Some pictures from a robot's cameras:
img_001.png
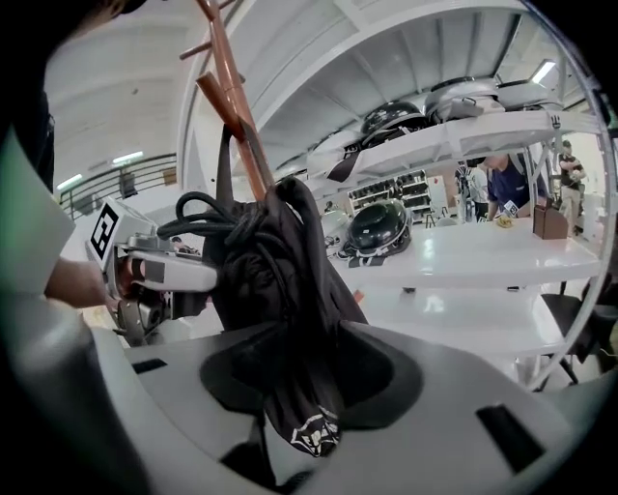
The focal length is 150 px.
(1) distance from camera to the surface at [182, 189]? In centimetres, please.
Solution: about 256.4 centimetres
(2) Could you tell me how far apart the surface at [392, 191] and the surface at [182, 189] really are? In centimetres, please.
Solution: about 598.4 centimetres
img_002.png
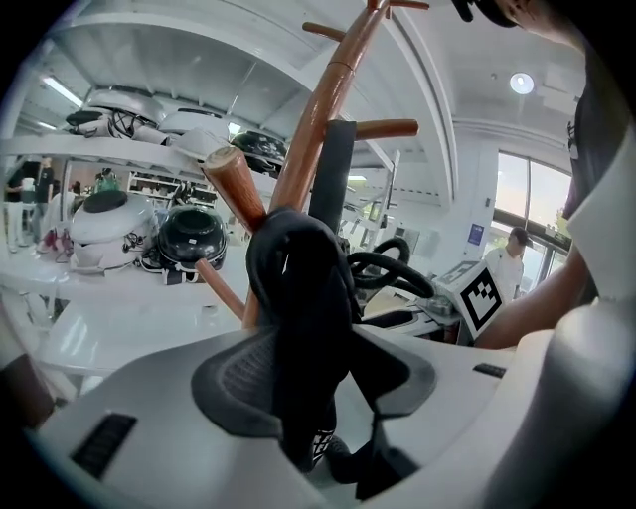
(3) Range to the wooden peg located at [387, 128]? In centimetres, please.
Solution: about 11.1 centimetres
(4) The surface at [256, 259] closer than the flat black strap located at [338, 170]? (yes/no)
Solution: yes
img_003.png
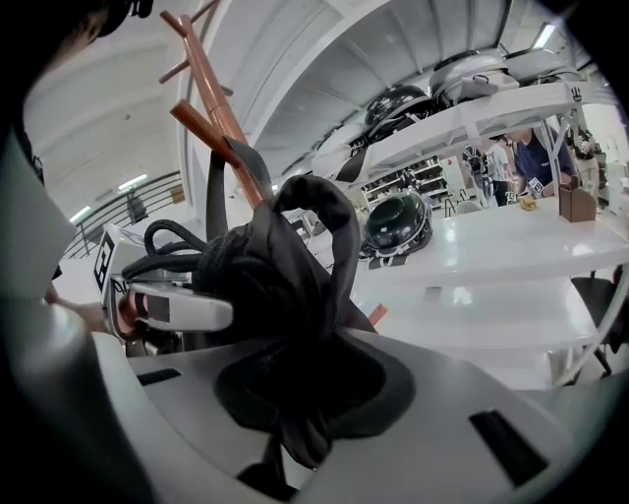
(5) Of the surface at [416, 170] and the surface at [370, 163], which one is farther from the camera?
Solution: the surface at [416, 170]
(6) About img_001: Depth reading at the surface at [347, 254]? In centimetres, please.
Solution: about 80.7 centimetres
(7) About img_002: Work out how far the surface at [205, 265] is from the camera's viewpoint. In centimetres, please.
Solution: about 16.6 centimetres
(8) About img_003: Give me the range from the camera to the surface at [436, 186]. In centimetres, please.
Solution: about 379.6 centimetres
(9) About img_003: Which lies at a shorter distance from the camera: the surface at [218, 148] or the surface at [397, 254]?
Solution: the surface at [218, 148]
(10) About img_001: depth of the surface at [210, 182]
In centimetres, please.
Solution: about 111.1 centimetres
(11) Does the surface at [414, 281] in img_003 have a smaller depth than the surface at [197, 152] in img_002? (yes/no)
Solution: no
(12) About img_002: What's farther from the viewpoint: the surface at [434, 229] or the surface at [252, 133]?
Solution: the surface at [434, 229]
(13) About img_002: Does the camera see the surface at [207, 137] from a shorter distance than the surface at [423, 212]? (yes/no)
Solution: yes
